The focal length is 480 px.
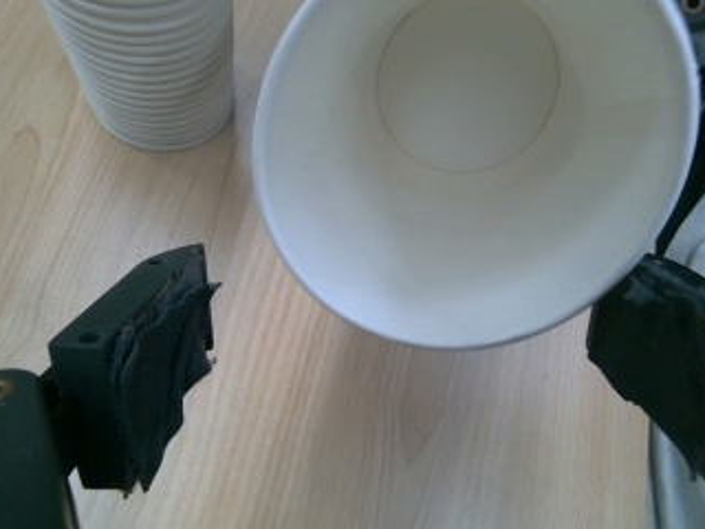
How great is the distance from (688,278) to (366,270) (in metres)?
0.060

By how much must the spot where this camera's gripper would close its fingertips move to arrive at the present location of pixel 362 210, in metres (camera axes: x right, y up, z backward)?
(-0.007, 0.020, -0.001)

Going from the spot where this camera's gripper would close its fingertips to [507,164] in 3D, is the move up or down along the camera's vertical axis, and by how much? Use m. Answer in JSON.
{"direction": "up", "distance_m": 0.034}

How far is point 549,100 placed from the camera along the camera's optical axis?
0.387 ft

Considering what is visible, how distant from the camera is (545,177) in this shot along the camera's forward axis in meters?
0.113

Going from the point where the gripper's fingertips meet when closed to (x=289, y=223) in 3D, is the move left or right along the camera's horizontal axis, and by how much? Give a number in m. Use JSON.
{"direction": "left", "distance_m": 0.022}

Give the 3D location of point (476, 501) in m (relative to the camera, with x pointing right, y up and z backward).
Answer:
(0.058, -0.111, -0.222)

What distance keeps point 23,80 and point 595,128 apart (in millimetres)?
266

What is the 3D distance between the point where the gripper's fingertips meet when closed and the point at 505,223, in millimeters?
32

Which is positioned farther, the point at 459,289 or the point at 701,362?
the point at 459,289

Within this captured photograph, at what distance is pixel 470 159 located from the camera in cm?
13.0

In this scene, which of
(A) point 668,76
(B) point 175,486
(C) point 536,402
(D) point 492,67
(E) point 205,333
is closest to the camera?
(A) point 668,76

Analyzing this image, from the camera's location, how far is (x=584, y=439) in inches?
9.56

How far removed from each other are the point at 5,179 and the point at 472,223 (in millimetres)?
221

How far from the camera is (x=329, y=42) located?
0.267 ft

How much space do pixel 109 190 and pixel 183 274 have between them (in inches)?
6.69

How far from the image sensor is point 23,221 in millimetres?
219

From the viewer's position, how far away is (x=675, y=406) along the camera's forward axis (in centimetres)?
7.9

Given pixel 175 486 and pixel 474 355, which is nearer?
pixel 175 486

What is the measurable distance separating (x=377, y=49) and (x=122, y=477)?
0.340 feet

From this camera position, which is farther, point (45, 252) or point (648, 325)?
point (45, 252)

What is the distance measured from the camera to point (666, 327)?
0.079m

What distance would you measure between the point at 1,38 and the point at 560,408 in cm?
34.5

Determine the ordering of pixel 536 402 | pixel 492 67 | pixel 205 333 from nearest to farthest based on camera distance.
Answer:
pixel 205 333
pixel 492 67
pixel 536 402

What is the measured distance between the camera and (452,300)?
10.5 cm

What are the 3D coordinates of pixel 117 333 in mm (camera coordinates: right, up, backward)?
(-34, -10, -69)

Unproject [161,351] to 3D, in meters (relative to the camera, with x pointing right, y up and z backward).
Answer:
(-0.032, -0.015, -0.080)
